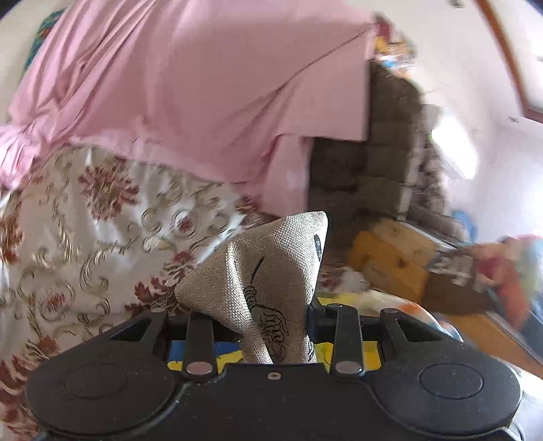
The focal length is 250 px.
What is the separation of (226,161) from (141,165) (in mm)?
353

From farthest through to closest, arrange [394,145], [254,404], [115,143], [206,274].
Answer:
[394,145]
[115,143]
[206,274]
[254,404]

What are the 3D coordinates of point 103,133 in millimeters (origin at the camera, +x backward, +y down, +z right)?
(-523, -267, -456)

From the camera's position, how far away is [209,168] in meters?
0.671

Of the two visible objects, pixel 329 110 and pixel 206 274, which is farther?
pixel 329 110

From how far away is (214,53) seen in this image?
0.708 metres

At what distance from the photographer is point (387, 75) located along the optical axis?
24.50 inches

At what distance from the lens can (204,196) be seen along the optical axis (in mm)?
578

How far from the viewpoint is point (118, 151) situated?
50.9 centimetres

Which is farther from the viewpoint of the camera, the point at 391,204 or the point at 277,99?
the point at 277,99

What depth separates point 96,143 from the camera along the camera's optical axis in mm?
489

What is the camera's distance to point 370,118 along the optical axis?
0.640 metres

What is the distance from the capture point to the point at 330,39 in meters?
0.836

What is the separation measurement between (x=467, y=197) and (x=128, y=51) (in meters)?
2.801

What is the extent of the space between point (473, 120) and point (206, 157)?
2.308 metres

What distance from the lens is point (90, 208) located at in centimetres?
39.9

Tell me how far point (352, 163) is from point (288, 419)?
0.723m

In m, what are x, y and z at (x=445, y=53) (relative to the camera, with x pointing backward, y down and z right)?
(-1.168, -1.317, 1.248)

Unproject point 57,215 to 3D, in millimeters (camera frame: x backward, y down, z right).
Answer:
(-342, -35, -406)

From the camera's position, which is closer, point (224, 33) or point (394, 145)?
point (394, 145)

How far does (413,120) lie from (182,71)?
743 mm

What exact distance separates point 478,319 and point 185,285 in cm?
54.9

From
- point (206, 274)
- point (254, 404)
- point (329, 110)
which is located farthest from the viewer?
point (329, 110)
